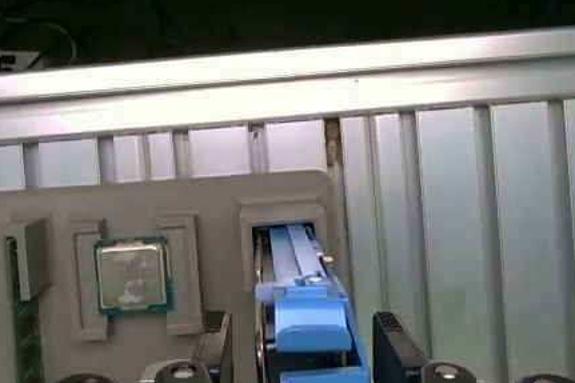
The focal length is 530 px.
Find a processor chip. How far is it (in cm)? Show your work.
Location: (132, 267)
Edges: (131, 240), (136, 312)
Apparent size = sqrt((136 - 131)**2 + (312 - 240)**2) = 72 px
Actual size ~ 3.6 cm
Distance = focal length * actual size / apparent size = 530 * 3.6 / 72 = 26.5 cm
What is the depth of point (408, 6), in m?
1.109
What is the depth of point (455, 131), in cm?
27.9
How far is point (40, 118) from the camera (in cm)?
27.6
